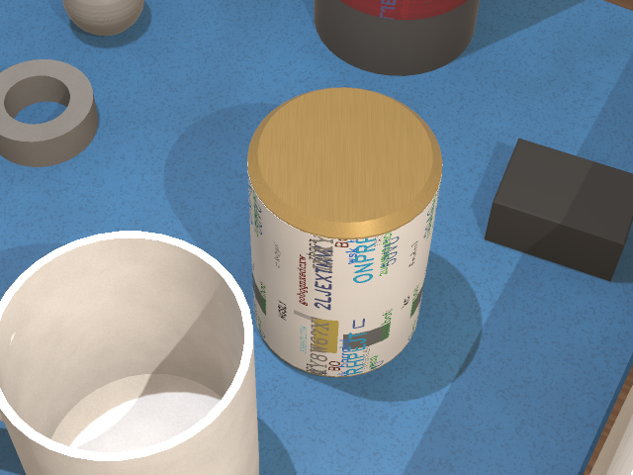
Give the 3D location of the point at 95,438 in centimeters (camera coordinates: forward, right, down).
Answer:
(49.4, -9.1, 8.3)

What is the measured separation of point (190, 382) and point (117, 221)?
0.10 m

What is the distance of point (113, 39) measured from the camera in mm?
635

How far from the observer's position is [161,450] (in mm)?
382

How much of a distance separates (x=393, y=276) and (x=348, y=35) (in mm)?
193

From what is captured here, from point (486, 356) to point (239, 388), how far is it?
162 mm

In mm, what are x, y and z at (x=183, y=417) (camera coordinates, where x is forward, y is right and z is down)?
(500, -56, 75)

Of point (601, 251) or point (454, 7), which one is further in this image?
point (454, 7)

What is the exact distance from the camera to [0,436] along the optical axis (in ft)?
1.63

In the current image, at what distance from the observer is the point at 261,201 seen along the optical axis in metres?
0.44

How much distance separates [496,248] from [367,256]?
0.14 meters

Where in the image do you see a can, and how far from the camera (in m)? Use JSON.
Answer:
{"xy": [340, 228], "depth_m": 0.430}

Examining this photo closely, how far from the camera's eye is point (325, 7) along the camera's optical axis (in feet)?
2.01

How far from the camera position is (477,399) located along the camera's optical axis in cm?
51.2

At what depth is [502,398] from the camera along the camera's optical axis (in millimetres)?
513

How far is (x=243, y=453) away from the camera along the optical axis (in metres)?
0.44

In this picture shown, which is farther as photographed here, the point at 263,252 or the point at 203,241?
the point at 203,241

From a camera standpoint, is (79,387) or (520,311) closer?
(79,387)
